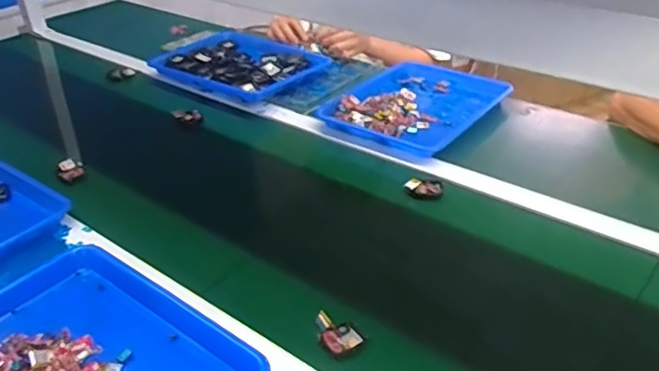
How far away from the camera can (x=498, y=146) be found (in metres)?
1.052

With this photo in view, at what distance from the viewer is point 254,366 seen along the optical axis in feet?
1.838

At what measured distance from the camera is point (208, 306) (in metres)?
0.673

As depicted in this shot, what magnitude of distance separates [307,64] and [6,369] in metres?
0.774

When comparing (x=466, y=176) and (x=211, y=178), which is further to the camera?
(x=211, y=178)

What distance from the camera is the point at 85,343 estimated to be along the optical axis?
589 millimetres

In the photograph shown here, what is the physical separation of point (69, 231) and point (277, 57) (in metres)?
0.579

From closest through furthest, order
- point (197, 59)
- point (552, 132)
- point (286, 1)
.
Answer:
point (286, 1)
point (552, 132)
point (197, 59)

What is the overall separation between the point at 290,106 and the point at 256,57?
0.714 feet

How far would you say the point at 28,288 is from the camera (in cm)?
68.1

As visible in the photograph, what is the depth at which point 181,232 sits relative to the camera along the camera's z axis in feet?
3.341

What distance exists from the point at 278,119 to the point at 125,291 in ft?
1.570

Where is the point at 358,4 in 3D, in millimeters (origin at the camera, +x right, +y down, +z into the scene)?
(18, -116, 381)

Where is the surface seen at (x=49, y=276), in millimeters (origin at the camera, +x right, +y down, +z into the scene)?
(-326, 106, 696)

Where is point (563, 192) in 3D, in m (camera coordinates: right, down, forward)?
(0.381, 0.011, 0.972)

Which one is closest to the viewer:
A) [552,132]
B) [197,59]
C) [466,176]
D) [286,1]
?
[286,1]

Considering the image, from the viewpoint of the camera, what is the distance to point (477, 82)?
116.5 centimetres

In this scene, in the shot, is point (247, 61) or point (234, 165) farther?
point (247, 61)

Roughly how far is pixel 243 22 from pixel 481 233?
5.829ft

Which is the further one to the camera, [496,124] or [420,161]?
[496,124]

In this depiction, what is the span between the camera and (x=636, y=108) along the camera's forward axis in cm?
96.9

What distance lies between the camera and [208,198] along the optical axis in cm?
109.3

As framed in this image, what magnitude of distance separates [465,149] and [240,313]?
56.2 centimetres
